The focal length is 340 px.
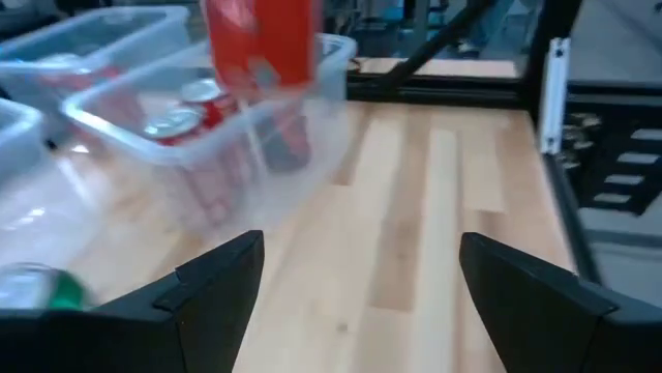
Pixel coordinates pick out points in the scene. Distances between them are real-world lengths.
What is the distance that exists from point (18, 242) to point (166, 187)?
0.482 feet

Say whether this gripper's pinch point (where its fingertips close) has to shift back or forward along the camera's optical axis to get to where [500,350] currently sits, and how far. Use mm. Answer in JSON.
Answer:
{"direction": "back", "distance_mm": 23}

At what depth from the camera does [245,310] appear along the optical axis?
90mm

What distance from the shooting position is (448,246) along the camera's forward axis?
1.116 feet

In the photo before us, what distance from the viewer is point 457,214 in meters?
0.37

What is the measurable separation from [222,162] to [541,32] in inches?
17.51

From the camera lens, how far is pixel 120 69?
45.2cm

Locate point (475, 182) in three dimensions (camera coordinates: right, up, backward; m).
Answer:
(0.171, 0.008, -0.406)

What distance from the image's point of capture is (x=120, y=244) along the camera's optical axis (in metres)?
0.38

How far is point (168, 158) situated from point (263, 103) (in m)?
0.09

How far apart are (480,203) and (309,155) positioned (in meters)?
0.20

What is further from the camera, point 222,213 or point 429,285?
point 222,213

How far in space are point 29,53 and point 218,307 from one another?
0.63 meters

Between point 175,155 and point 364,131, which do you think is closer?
point 175,155

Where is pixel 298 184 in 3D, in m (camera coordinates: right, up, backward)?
(-0.044, 0.006, -0.411)

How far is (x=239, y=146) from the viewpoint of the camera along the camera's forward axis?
0.976 feet

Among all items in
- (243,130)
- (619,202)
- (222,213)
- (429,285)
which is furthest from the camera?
(619,202)

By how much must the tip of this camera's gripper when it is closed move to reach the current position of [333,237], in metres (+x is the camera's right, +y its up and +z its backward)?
(-0.011, -0.032, -0.251)

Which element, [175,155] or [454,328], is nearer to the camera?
[175,155]

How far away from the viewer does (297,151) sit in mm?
369

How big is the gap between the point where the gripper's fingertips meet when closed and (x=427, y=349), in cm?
20.1

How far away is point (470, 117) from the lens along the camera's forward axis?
0.52 meters

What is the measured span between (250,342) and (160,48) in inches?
18.20

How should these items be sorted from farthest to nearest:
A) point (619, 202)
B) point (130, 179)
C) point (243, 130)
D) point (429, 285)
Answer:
point (619, 202) > point (130, 179) > point (429, 285) > point (243, 130)

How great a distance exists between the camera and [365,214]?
1.251 feet

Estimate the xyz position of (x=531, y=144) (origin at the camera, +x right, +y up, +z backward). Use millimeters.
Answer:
(269, 62, -454)

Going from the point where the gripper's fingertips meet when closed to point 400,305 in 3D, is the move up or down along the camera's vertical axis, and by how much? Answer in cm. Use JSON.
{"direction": "down", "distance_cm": 8.3}
